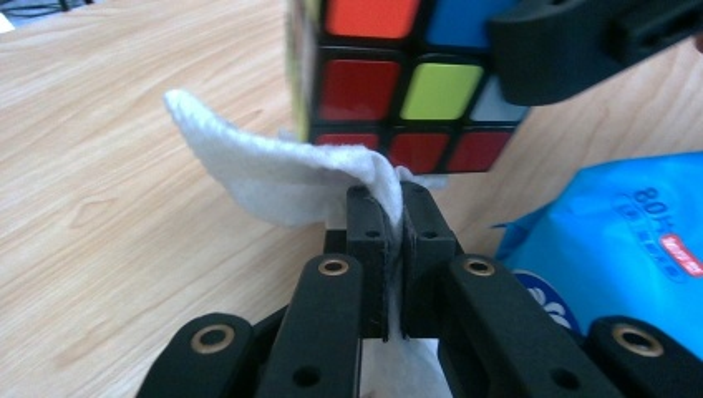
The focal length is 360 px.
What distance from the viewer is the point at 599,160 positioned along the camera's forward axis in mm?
207

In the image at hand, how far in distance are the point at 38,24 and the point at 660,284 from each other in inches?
14.96

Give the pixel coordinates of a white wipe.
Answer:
[282, 178]

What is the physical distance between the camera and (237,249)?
16.2 cm

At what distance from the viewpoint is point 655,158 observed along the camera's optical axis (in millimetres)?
104

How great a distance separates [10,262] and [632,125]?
341 mm

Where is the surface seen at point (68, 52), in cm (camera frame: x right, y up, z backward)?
(-19.2, 10.0, -24.3)

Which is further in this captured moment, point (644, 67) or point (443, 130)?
point (644, 67)

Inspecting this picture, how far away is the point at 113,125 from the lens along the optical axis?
0.205 metres

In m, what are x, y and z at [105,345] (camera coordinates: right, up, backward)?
(-0.094, -0.056, -0.136)

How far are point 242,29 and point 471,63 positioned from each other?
245mm

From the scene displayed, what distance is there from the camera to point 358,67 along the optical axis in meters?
0.070

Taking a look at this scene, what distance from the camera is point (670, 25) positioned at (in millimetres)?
62

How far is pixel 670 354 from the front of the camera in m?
0.053

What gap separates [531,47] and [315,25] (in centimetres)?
4.0

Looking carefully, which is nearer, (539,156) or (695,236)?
(695,236)

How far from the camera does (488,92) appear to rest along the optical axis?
3.18 inches

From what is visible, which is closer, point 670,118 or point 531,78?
point 531,78
